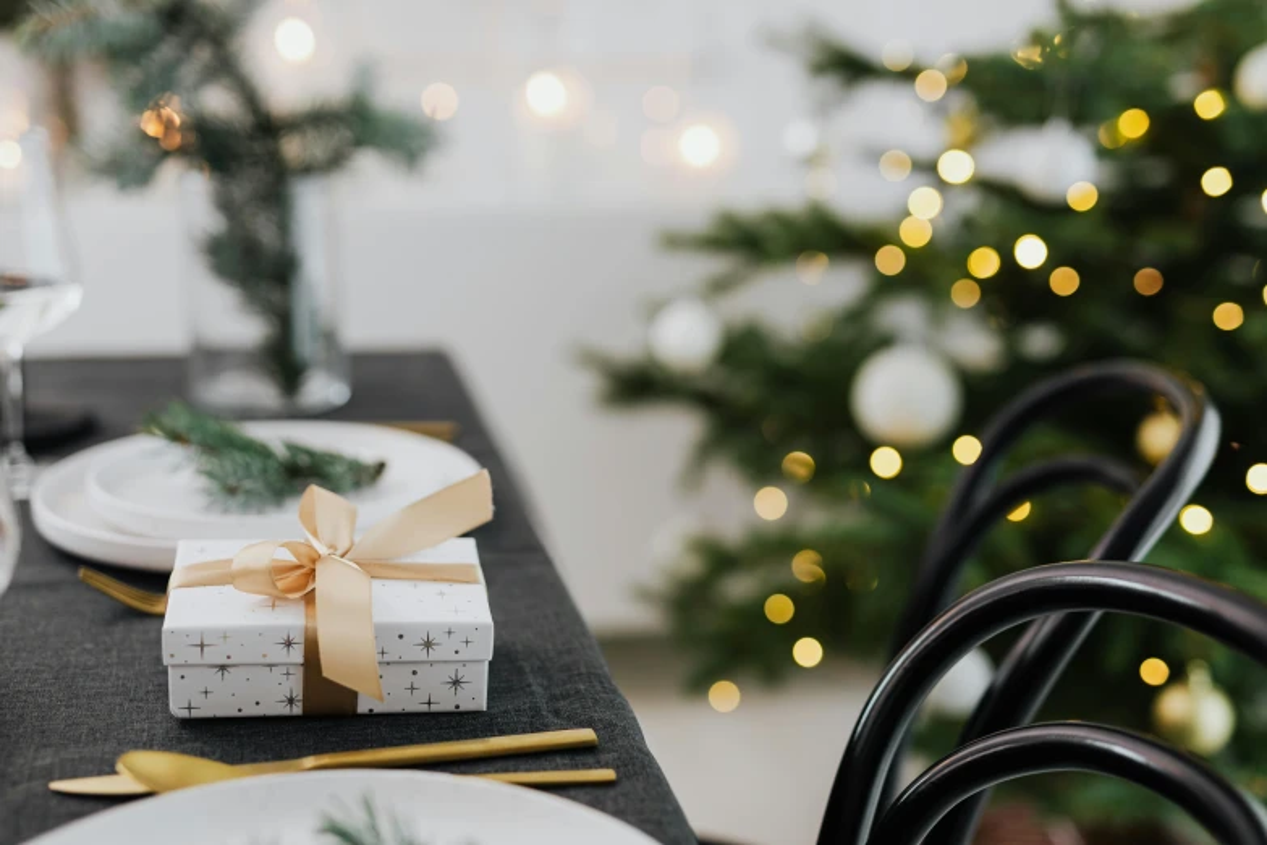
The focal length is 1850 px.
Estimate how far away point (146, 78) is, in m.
1.331
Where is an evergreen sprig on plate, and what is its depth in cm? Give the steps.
Pixel: (254, 460)
Opposite edges: (141, 428), (377, 479)
Size in the image = √((377 - 141)² + (479 - 428)²) = 241 px
True size ≈ 13.7 cm
Distance = focal length × true size / size in the image = 1850 × 13.7 / 241 = 105.2 cm
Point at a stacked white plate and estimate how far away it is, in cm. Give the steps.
Pixel: (180, 504)
Opposite edges: (31, 513), (471, 458)
Size in the image = √((471 - 31)² + (513 - 458)²) = 443 px
True size ≈ 25.5 cm
Distance = focal length × true size / size in the image = 1850 × 25.5 / 443 = 106.5 cm
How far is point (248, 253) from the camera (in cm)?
137.2
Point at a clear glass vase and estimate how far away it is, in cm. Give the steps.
Pixel: (262, 297)
Opposite edges: (250, 180), (275, 413)
Size in the image = √((275 - 250)² + (413 - 180)²) = 234 px
True size ≈ 17.7 cm
Distance = focal length × true size / size in the image = 1850 × 17.7 / 234 = 139.9 cm
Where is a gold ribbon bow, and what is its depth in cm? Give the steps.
Pixel: (350, 570)
Opposite edges: (169, 590), (489, 515)
Size in the image = √((489 - 169)² + (590 - 515)²) = 329 px
True size ≈ 15.4 cm
Distance = focal length × true size / size in the image = 1850 × 15.4 / 329 = 86.6 cm
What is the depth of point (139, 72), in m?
1.332
